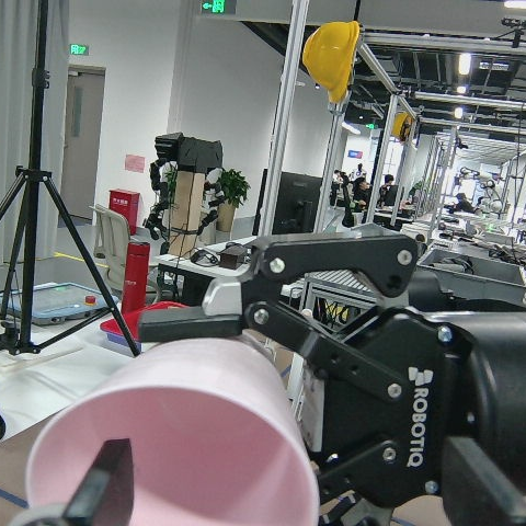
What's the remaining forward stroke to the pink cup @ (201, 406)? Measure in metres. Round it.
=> About 0.03 metres.
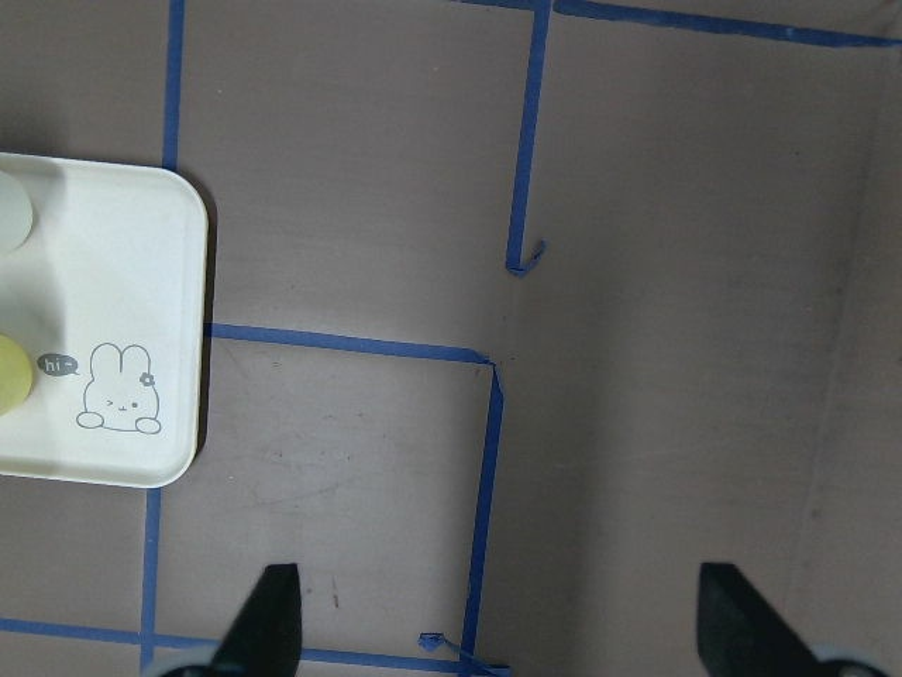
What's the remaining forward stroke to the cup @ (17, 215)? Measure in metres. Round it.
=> About 0.28 metres.
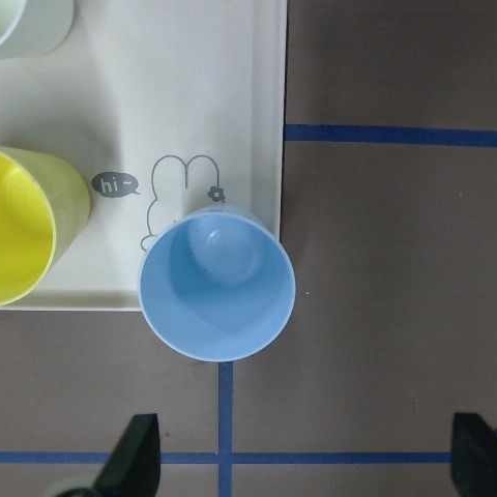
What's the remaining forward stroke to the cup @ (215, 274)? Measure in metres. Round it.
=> About 0.16 metres.
